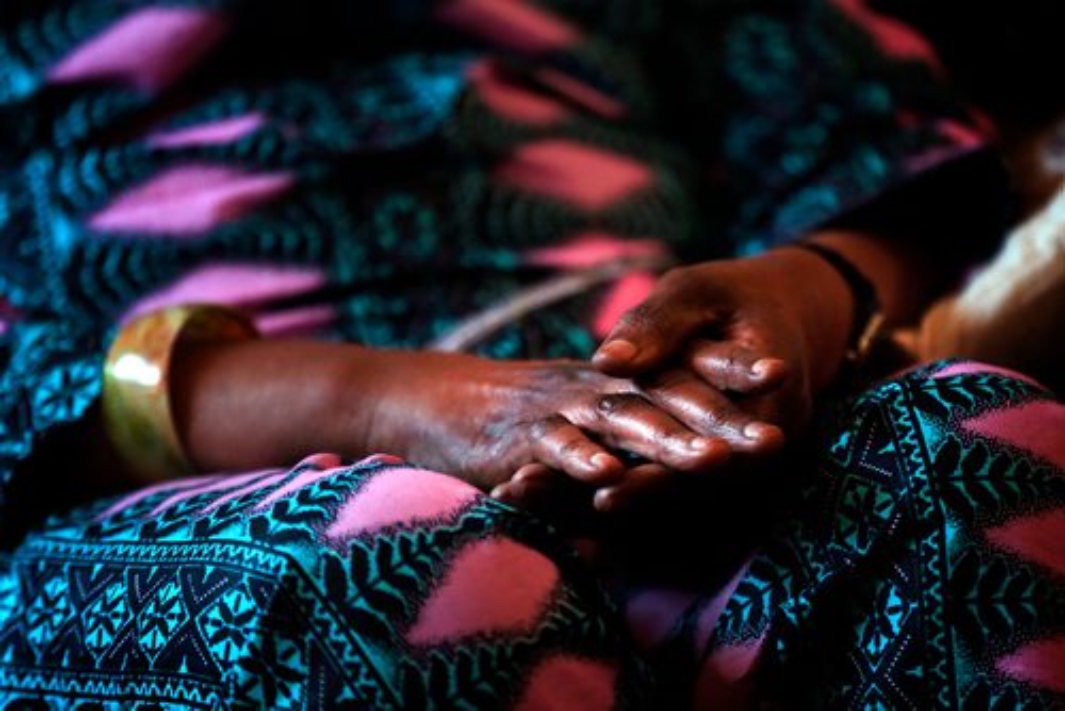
> The gold bangle bracelet @ (152, 384) — how long is it (centimetres)?
I make the gold bangle bracelet @ (152, 384) about 7.5 centimetres.
> If I'm looking through this camera, how far away is the gold bangle bracelet @ (152, 384) (centimetres)?
Roughly 79.9 centimetres from the viewpoint.
